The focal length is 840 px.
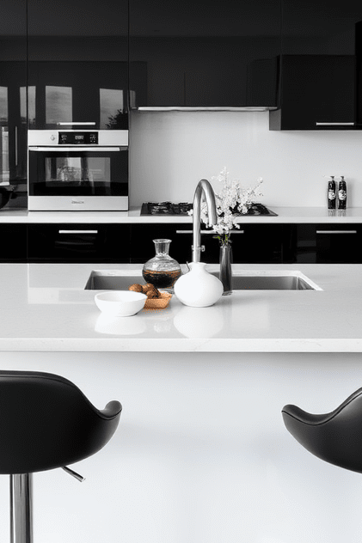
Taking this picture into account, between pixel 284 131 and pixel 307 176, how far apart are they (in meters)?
0.36

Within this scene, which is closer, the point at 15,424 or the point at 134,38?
the point at 15,424

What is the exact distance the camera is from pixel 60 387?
179cm

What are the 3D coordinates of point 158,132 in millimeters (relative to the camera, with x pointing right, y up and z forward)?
(-156, 962, 5772)

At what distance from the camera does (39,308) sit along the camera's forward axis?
257 centimetres

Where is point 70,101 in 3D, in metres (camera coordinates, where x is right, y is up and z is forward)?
(-0.72, 1.11, 5.39)

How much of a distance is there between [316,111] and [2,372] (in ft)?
13.5

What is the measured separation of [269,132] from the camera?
5836 millimetres

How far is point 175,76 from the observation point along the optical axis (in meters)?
5.41

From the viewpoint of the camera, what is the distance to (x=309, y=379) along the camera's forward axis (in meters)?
2.54

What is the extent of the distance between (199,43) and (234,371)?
3359 millimetres

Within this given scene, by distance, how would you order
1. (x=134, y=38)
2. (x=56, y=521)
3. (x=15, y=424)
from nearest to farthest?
(x=15, y=424), (x=56, y=521), (x=134, y=38)

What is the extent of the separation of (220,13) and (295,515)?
3670 mm

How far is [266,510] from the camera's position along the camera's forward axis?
256 cm

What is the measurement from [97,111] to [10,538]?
3.75 meters

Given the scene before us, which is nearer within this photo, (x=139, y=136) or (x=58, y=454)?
(x=58, y=454)

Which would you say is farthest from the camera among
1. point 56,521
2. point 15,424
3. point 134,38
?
point 134,38

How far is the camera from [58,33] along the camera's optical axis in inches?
210

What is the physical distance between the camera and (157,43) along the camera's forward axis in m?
5.37

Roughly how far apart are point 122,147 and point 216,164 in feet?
2.43

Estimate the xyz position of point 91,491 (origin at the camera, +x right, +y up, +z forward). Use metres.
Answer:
(-0.27, -0.65, 2.54)

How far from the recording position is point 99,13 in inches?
210
